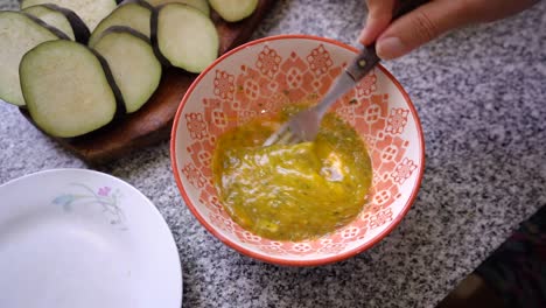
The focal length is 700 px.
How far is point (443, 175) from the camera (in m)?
0.463
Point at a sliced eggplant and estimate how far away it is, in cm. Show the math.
Location: (67, 89)
Edge pixels: (34, 48), (98, 127)
Size in pixels = √((98 - 34)² + (127 - 48)²) = 102 px
Physical size ≈ 6.7 cm
Depth = focal length × physical size / size in pixels = 700 × 6.7 / 102 = 46.0 cm
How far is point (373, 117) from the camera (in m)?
0.454
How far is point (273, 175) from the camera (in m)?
0.435
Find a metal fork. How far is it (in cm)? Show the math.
Location: (316, 112)
Edge pixels: (266, 146), (375, 53)
Size in pixels = √((375 - 266)² + (146 - 53)²) = 143 px
Physical size ≈ 9.3 cm
Depth = focal length × physical size / size in pixels = 700 × 9.3 / 143 = 45.5 cm
